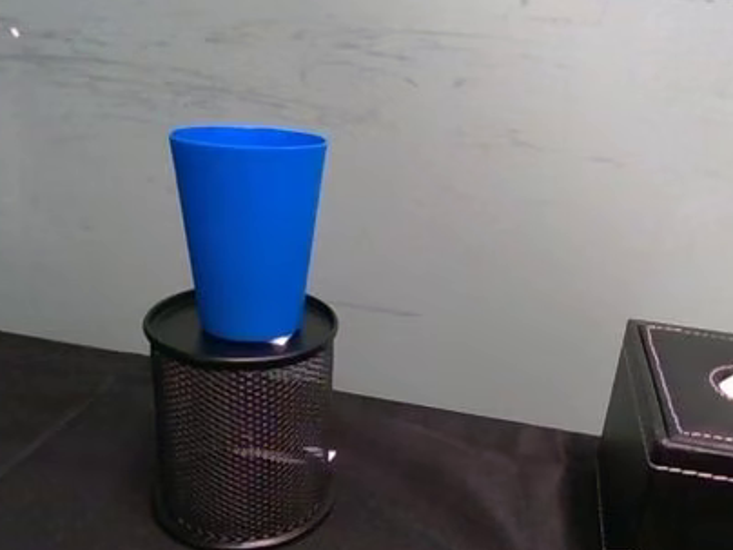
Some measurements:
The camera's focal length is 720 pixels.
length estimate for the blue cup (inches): 3.7
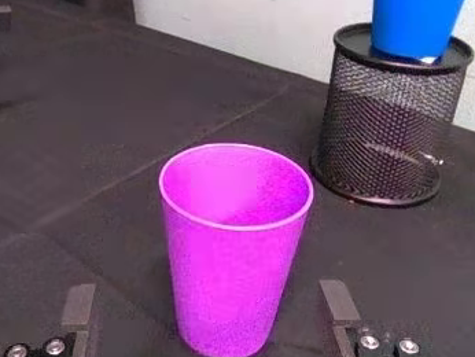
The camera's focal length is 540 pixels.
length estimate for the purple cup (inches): 3.7
